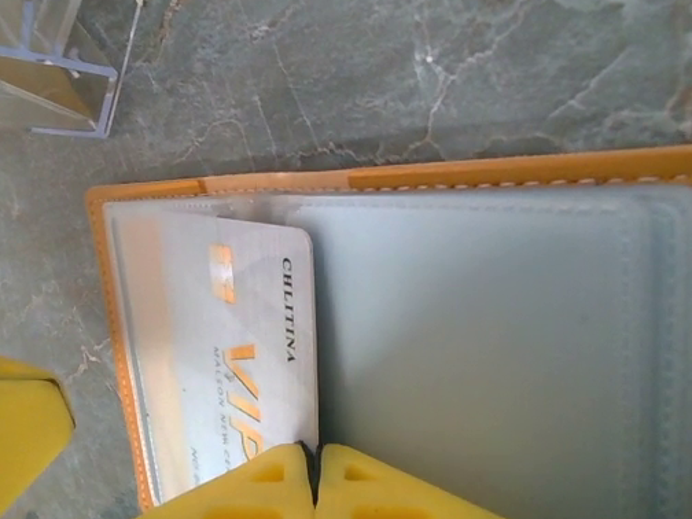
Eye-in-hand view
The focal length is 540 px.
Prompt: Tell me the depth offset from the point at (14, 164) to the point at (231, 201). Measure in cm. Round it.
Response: -9 centimetres.

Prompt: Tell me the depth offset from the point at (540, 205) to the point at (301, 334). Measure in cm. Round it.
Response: 3 centimetres.

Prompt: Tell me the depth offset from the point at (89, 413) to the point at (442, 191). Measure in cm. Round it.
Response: -13 centimetres.

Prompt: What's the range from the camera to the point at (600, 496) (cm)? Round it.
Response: 7 centimetres.

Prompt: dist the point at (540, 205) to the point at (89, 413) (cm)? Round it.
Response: 20 centimetres.

